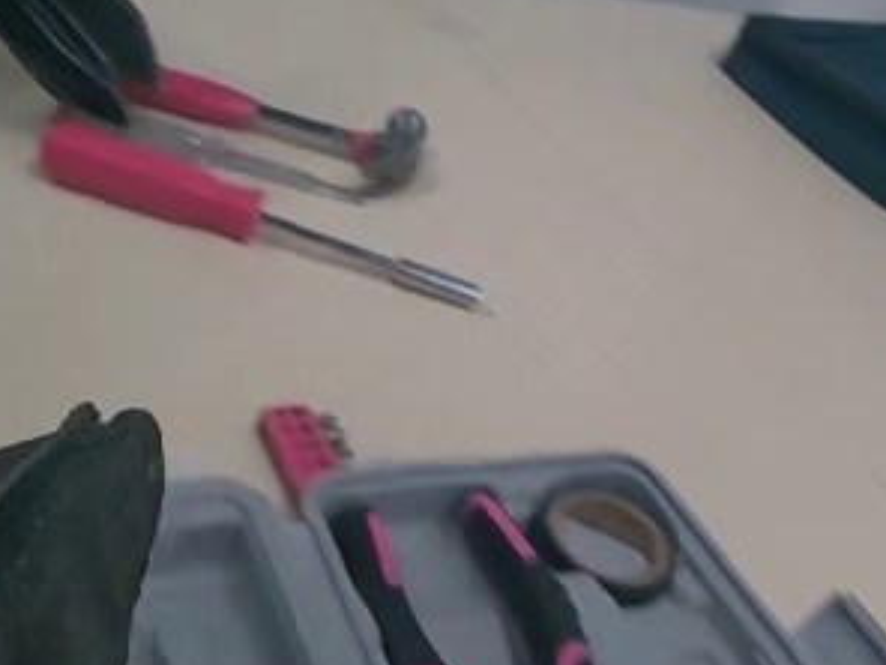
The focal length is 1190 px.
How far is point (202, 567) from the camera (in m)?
0.30
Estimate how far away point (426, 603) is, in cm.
31.6
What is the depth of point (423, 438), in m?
0.40
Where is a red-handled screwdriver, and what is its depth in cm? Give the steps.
Location: (100, 163)
Edge pixels: (43, 142), (482, 299)
Span in pixels = √((482 − 43)² + (299 − 142)²) = 466 px
Physical span ≈ 17.7 cm
Depth = focal length × physical span / span in pixels = 1190 × 17.7 / 466 = 45.2 cm
